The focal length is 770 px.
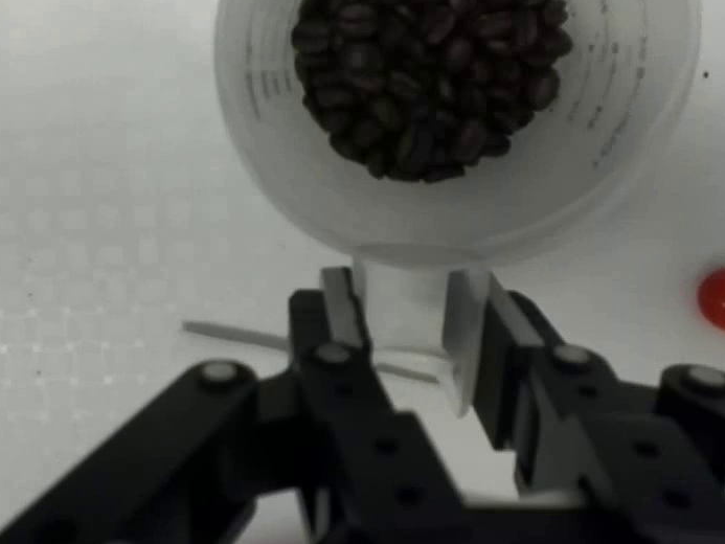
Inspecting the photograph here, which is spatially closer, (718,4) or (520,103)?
(520,103)

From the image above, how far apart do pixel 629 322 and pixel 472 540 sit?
0.538 ft

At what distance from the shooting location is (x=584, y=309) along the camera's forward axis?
235 mm

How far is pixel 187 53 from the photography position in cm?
22.4

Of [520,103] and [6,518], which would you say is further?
[6,518]

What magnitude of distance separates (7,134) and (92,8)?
4.8 cm

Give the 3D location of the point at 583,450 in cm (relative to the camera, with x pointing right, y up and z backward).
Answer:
(2.8, -2.3, -10.4)

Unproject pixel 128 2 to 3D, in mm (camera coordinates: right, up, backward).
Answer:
(-70, 81, -221)

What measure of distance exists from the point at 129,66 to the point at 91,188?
40mm

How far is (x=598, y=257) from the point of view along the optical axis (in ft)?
0.76

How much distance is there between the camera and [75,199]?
0.766ft

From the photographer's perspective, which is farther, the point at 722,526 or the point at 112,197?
the point at 112,197

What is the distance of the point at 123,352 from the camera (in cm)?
24.2

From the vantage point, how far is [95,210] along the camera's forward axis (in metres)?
0.23

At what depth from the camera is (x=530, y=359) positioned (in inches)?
5.31

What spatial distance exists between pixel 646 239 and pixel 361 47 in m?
0.11

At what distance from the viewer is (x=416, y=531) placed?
3.37 inches

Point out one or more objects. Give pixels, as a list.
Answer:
- clear jug (417, 217)
